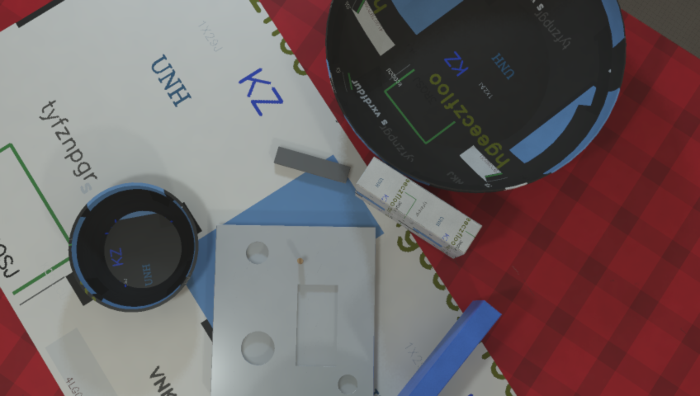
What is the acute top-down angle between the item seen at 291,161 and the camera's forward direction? 75 deg
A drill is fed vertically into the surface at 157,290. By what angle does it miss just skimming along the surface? 33 deg
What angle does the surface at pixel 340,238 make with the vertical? 90 deg
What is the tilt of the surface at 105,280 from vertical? 33 deg
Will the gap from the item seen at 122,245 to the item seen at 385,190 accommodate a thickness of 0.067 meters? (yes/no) Yes
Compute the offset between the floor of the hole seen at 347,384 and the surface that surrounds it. 0.004 meters
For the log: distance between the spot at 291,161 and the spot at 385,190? 0.112 meters
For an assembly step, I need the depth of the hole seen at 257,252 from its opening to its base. 0.006 meters
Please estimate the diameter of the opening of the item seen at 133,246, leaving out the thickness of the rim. 0.104 meters
